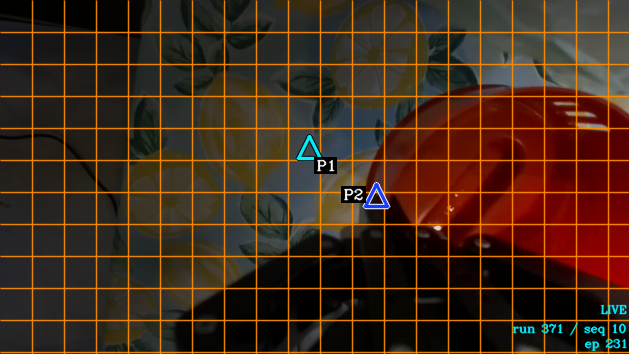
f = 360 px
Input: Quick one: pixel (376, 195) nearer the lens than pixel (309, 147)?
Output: yes
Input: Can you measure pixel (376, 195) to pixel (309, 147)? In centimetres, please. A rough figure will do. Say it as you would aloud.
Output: thirteen centimetres
